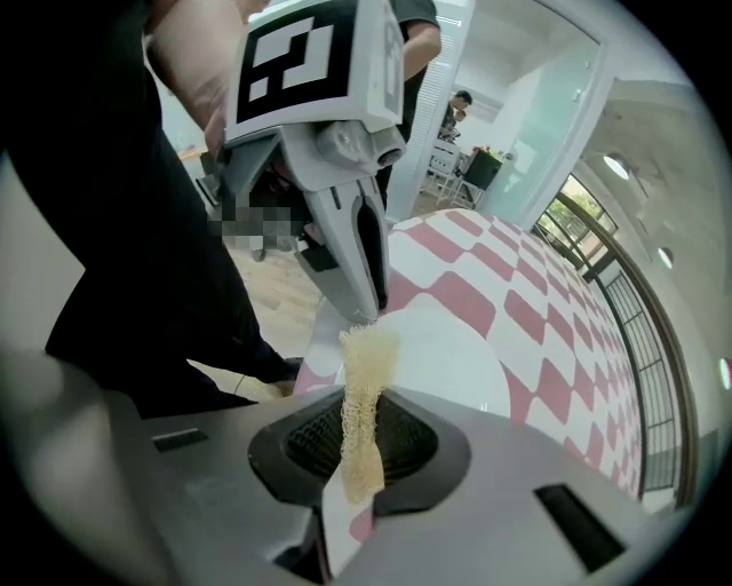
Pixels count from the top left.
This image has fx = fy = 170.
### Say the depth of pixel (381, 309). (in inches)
Approximately 6.3 in

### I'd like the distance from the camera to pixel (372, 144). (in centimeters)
Approximately 8.2 cm

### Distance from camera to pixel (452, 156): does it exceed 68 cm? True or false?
True

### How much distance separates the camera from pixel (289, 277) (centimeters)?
Approximately 109.9 cm

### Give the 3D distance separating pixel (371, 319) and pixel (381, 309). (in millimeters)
Approximately 34 mm

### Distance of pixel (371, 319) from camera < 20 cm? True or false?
True

